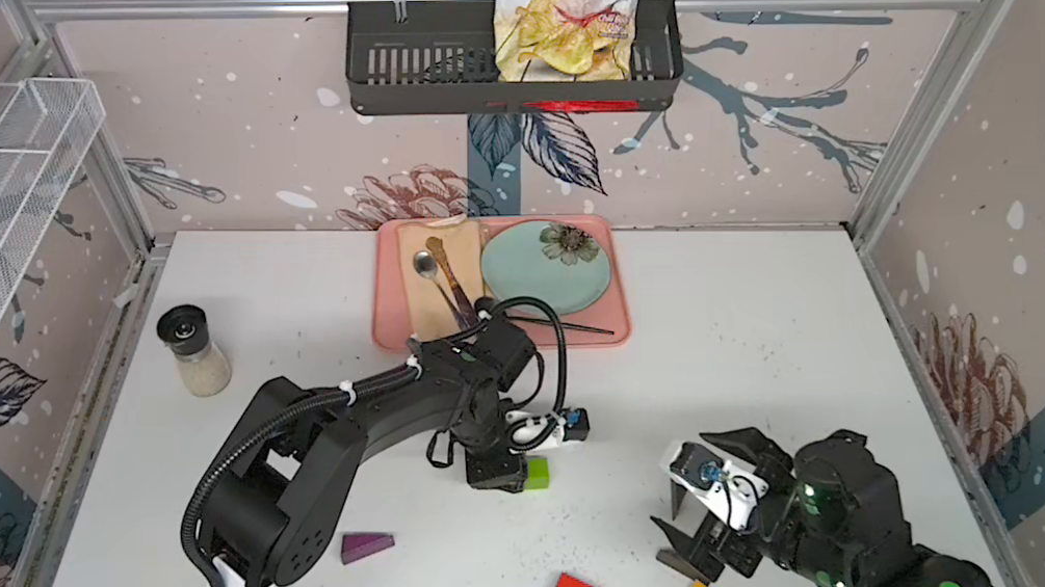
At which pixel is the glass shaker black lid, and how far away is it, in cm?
(202, 368), 101.1 cm
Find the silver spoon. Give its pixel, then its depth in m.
(423, 261), 1.169 m
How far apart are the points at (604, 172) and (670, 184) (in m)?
0.11
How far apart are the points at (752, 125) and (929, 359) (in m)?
0.43
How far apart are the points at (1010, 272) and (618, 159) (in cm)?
53.0
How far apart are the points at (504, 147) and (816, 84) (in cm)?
45.4
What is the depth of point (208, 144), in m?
1.14
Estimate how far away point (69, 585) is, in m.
0.89
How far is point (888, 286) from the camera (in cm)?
120.7
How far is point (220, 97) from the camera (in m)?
1.08
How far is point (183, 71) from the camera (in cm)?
105.5
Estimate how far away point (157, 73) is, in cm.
104.3
